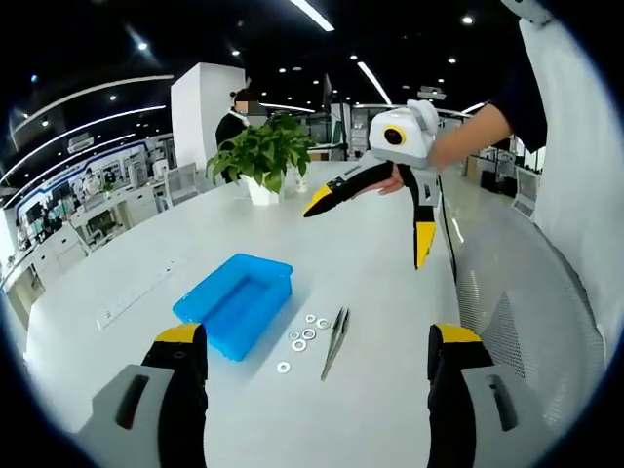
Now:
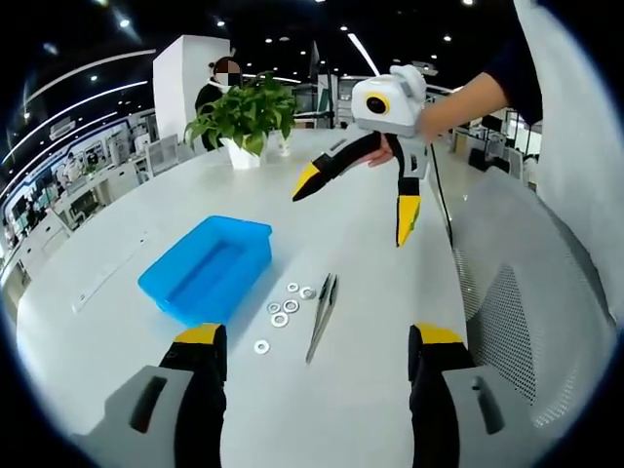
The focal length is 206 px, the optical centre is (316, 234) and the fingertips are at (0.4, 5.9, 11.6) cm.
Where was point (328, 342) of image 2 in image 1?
[342, 362]
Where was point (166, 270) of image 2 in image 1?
[197, 301]
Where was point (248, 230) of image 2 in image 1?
[270, 268]
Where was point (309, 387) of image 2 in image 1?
[325, 400]
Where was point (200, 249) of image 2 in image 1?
[227, 283]
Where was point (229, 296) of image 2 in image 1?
[254, 326]
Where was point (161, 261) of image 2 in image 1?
[193, 293]
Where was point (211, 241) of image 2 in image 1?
[237, 276]
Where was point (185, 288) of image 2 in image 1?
[214, 316]
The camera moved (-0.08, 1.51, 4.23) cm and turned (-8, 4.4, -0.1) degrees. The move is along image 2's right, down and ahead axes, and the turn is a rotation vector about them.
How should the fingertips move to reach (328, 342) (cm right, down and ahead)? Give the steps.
In image 1: (342, 362)
Lens distortion: too large to triangulate
Depth ≈ 18.9 cm
Right of the camera ≈ 1.3 cm
Down from the camera ≈ 11.0 cm
Offset = (right, down, depth) − fingertips = (1.3, 11.0, 18.9) − (0.4, 5.9, 11.6) = (0.9, 5.1, 7.3) cm
Between the fingers? no
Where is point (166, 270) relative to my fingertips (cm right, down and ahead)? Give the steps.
In image 1: (197, 301)
Lens distortion: too large to triangulate
Depth ≈ 22.4 cm
Right of the camera ≈ -20.5 cm
Down from the camera ≈ 4.9 cm
Offset = (right, down, depth) − fingertips = (-20.5, 4.9, 22.4) − (0.4, 5.9, 11.6) = (-20.9, -1.0, 10.8) cm
Between the fingers? no
